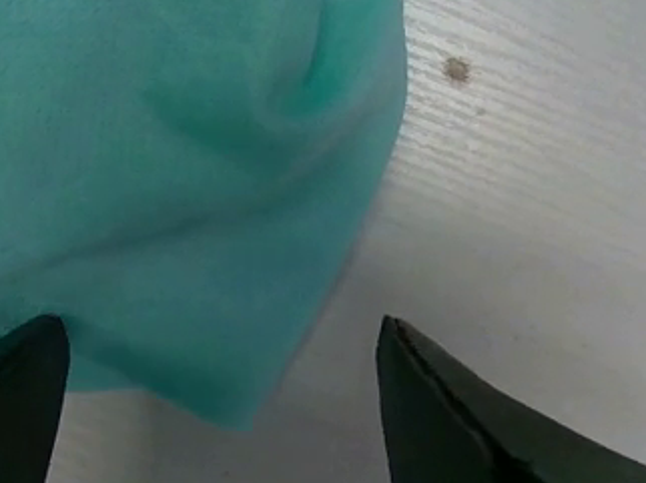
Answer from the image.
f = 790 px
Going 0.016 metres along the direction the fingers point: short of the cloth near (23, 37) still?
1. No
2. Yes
2
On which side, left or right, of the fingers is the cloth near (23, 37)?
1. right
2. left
2
